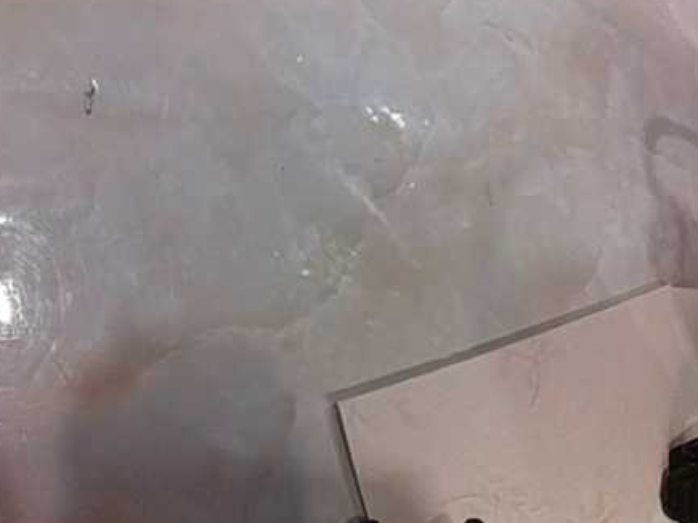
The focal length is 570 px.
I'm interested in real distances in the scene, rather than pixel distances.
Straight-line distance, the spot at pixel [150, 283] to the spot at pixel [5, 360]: 2.8 centimeters.
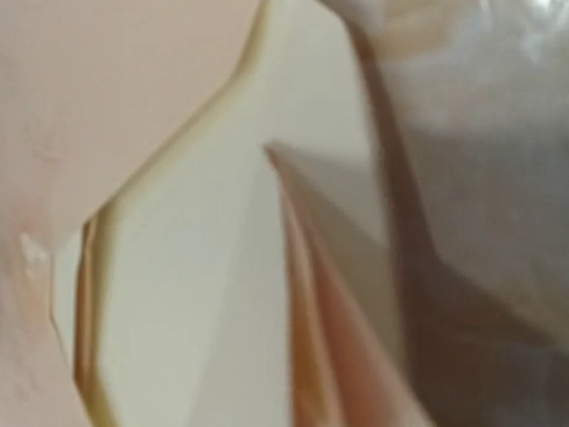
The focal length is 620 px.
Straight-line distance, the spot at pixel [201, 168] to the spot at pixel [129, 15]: 3.9 centimeters.
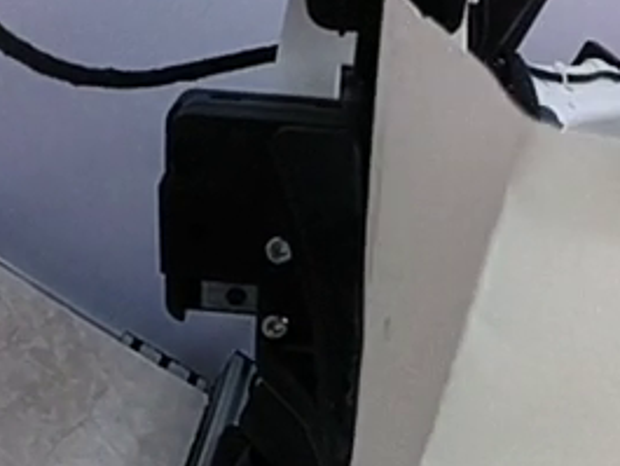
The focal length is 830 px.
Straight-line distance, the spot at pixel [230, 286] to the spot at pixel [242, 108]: 4.5 centimeters.
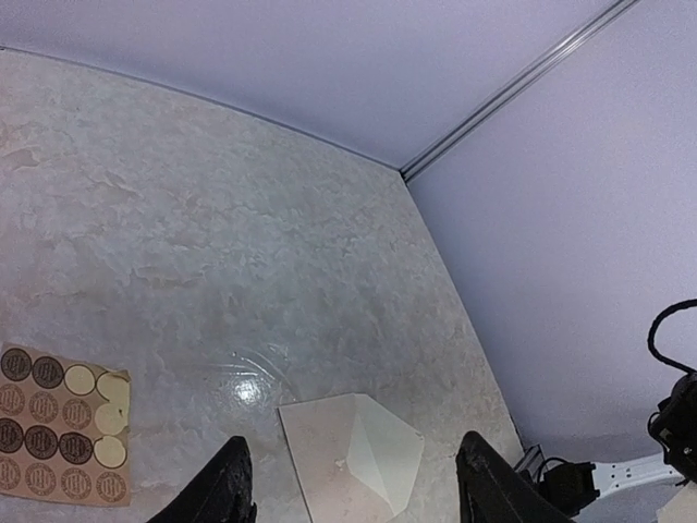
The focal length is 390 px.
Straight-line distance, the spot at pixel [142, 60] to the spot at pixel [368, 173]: 49.6 centimeters.
